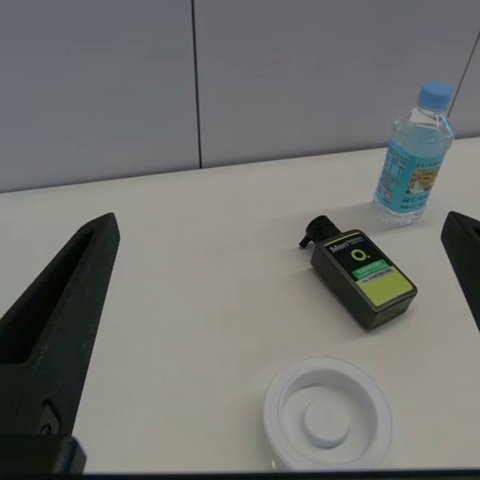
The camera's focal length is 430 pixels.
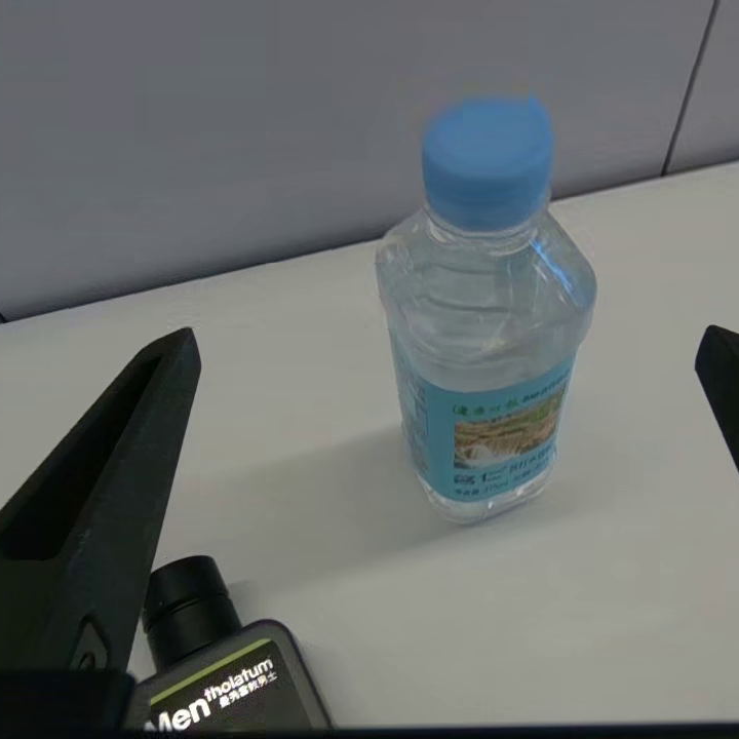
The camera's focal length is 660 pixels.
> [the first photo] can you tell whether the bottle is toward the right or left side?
right
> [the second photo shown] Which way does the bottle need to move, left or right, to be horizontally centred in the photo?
left
